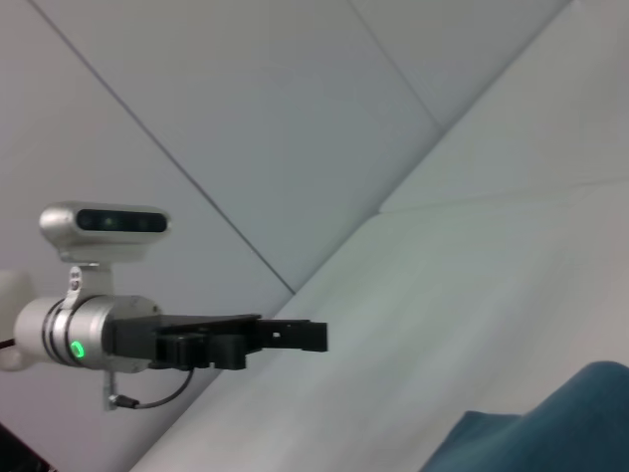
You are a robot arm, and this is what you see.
What's the camera depth reading for pixel (166, 356)? (Unit: cm) No need to be exact. -> 38 cm.
Compare the depth of pixel (364, 251) and pixel (406, 274). Which is farther? -> Pixel (364, 251).
Please determine how far apart pixel (441, 391) and pixel (406, 274) are. (Unit: cm) No need to be exact. -> 23 cm.
